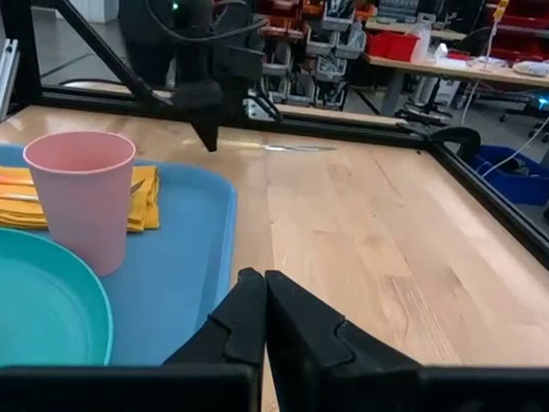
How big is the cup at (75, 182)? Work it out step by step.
Actual size ≈ 10.2 cm
Edges: (69, 247), (81, 131)
Size in pixels = √((81 - 69)² + (247 - 131)²) = 117 px
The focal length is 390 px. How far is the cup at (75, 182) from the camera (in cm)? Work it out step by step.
Depth = focal length × actual size / size in pixels = 390 × 10.2 / 117 = 34.0 cm
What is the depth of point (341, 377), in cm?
5.3
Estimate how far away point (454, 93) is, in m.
3.361
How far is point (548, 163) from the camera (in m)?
2.654
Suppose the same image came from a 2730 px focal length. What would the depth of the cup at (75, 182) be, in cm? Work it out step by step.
Depth = focal length × actual size / size in pixels = 2730 × 10.2 / 117 = 238.0 cm
